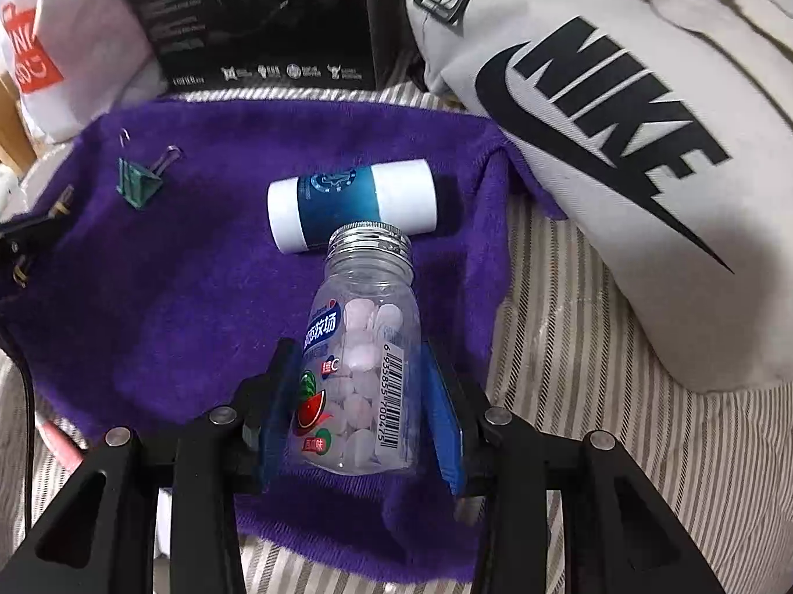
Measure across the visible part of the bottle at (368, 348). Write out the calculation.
True span ≈ 3.5 cm
Opposite edges: (303, 342), (419, 354)
Span in the image = sqrt((419 - 303)^2 + (354 - 342)^2) = 117 px
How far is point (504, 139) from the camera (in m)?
0.158
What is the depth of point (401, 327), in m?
0.102
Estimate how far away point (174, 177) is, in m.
0.225
